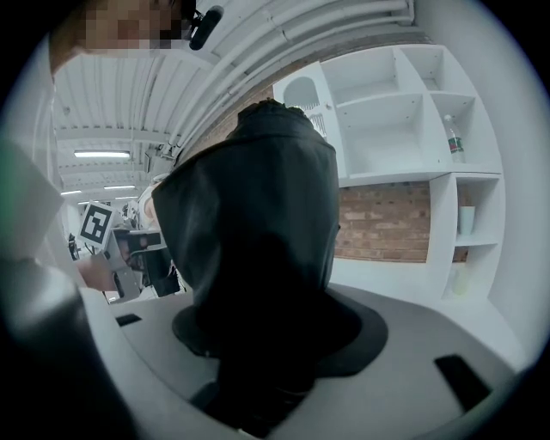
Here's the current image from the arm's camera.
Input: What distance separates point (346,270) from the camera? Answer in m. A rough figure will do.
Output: I'd estimate 0.64 m.
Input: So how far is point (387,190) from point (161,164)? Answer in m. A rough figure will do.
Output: Around 3.96 m, point to point.
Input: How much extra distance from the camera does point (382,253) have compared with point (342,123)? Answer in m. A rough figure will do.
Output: by 0.14 m
